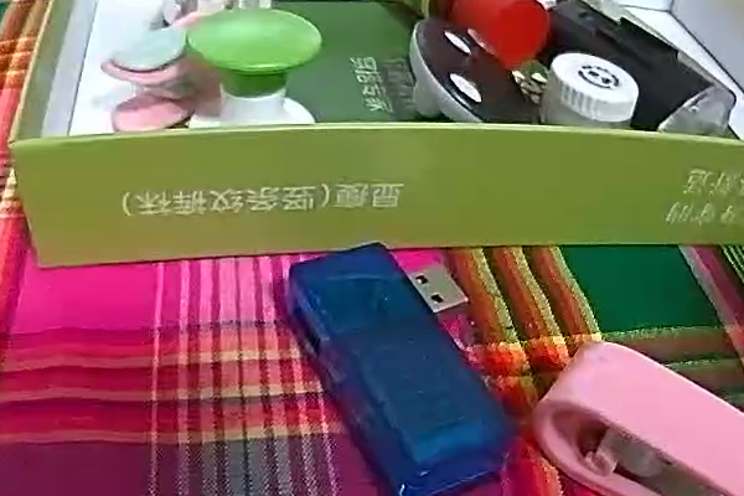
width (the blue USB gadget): 24mm.
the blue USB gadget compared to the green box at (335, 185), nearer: The blue USB gadget.
